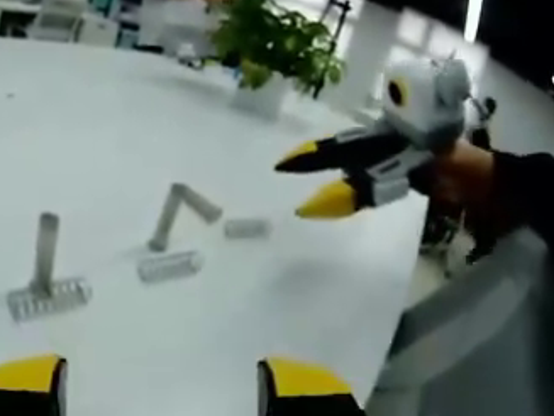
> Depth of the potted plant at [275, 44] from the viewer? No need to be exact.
86 cm.
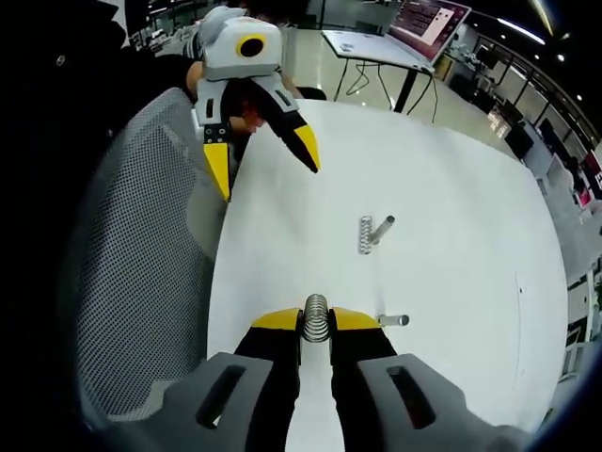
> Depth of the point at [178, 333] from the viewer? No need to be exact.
17 cm.
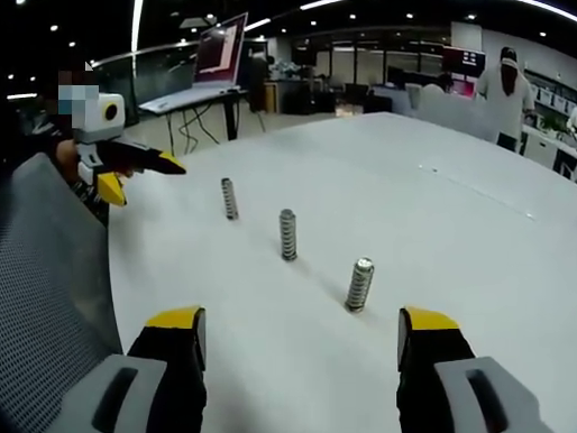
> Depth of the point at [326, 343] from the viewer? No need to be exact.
17 cm.
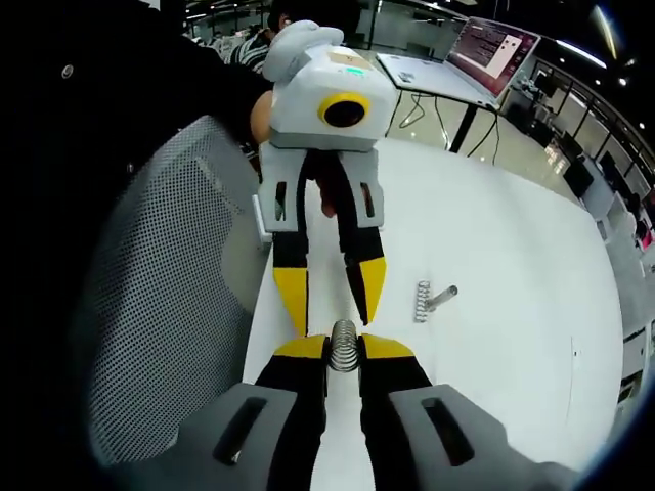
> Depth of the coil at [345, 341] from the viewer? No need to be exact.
11 cm.
